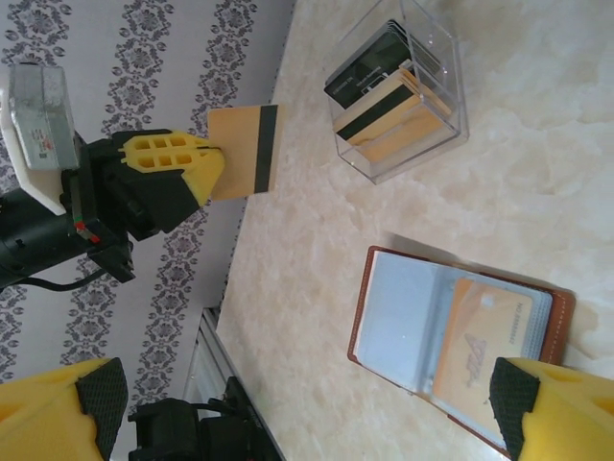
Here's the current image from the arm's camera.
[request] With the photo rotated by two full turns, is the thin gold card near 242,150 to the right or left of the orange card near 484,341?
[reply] left
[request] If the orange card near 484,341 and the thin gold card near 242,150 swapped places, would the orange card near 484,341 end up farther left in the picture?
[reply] yes
